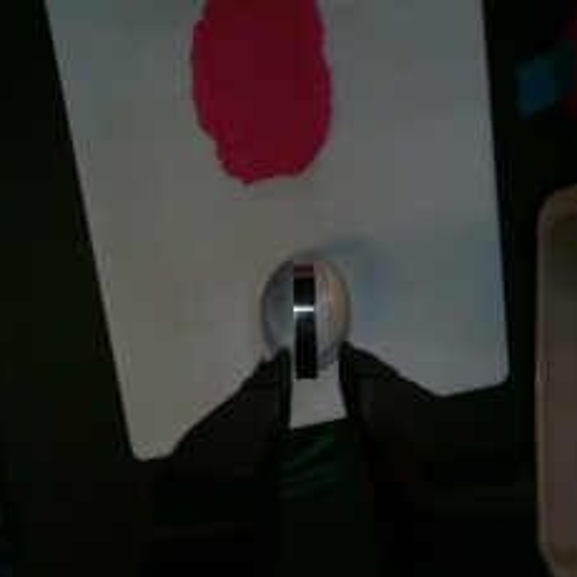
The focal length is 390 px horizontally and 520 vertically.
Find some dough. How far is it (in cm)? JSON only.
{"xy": [264, 91], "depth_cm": 24.6}
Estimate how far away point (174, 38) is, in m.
0.245
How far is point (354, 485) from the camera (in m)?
0.273
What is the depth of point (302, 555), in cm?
28.0
